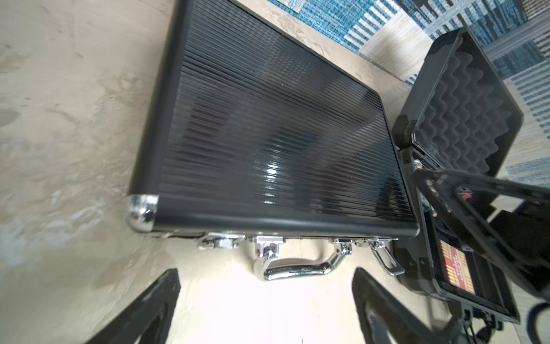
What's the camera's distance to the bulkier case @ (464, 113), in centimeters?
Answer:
It's roughly 39.8 cm from the lens.
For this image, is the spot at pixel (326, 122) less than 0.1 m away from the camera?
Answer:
no
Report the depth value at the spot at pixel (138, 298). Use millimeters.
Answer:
75 mm, roughly.
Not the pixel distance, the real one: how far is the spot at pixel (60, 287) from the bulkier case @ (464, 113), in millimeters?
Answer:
roughly 629 mm
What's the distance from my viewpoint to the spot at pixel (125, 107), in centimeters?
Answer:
Maybe 16.7 cm.
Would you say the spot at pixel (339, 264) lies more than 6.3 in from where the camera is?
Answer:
yes
